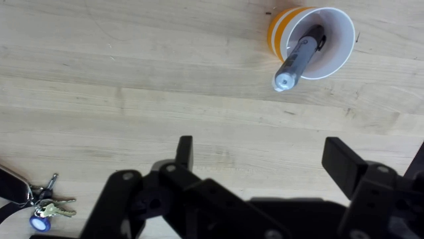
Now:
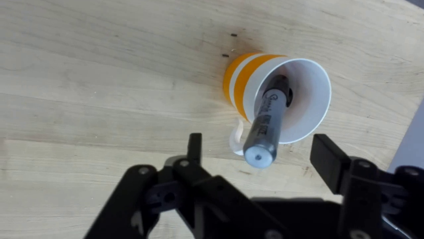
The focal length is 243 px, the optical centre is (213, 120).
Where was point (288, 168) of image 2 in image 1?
[329, 109]
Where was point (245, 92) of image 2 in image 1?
[281, 40]
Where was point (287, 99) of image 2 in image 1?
[317, 44]
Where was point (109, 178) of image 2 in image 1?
[185, 115]
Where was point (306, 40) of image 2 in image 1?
out of view
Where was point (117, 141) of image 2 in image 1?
[190, 88]
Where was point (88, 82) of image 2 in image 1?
[168, 44]
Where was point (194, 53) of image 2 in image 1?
[242, 14]
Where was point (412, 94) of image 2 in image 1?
out of view
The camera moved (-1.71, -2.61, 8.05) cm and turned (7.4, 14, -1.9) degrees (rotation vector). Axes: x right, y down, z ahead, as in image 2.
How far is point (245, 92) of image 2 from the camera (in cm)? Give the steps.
Same point in image 1: (281, 40)
Lens distortion: small
With the camera's turn undone = (281, 40) rotated by (-7.4, -14, 1.9) degrees = (221, 77)
Shift in x = 221 - 245 = -24 px
Pixels from centre = 221 - 213 = 8 px
Depth = (focal length · move right - pixels from centre · move ahead) / shift = (243 · (-1.71) - 8 · 8.05) / (-24) = (-415.53 - 64.4) / (-24) = -479.93 / (-24) = 20.0 cm
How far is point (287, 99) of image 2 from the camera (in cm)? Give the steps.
Same point in image 1: (317, 44)
Lens distortion: small
With the camera's turn undone = (317, 44) rotated by (-7.4, -14, 1.9) degrees = (252, 84)
Shift in x = 252 - 287 = -35 px
Pixels from centre = 252 - 213 = 39 px
Depth = (focal length · move right - pixels from centre · move ahead) / shift = (243 · (-1.71) - 39 · 8.05) / (-35) = (-415.53 - 313.95) / (-35) = -729.48 / (-35) = 20.8 cm
